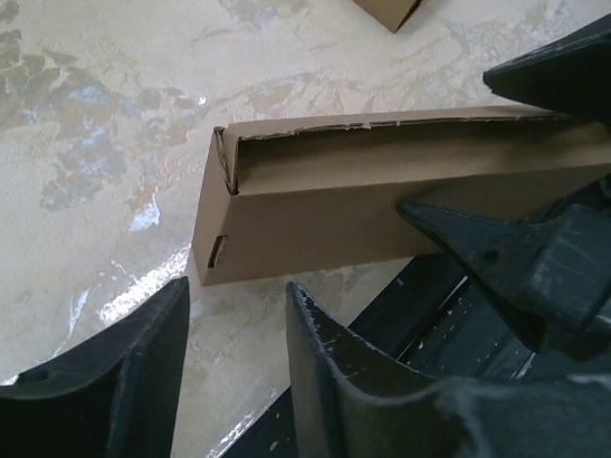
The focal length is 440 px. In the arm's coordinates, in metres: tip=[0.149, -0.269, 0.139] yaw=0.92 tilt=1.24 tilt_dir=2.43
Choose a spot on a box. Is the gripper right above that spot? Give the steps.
Box: pixel (302, 193)
Where the gripper would land: (207, 339)
Gap right in the picture ≈ 0.025 m
Gap up in the picture ≈ 0.040 m
Picture right, in the arm's axes = (cos(yaw), sin(yaw)) = (cos(0.92), sin(0.92)) = (0.606, 0.796)
Picture up, in the arm's axes = (-sin(yaw), cos(yaw)) = (-0.796, 0.606)
Move = gap right × picture right + gap up × picture up = 0.025 × (0.606, 0.796) + 0.040 × (-0.796, 0.606) = (-0.017, 0.044) m
Goal = tip + move = (0.149, -0.269) + (-0.017, 0.044) = (0.132, -0.225) m
Length of the move = √((-0.017)² + 0.044²) = 0.047 m
Lined up (within 0.02 m)? 0.047 ≥ 0.02, so no
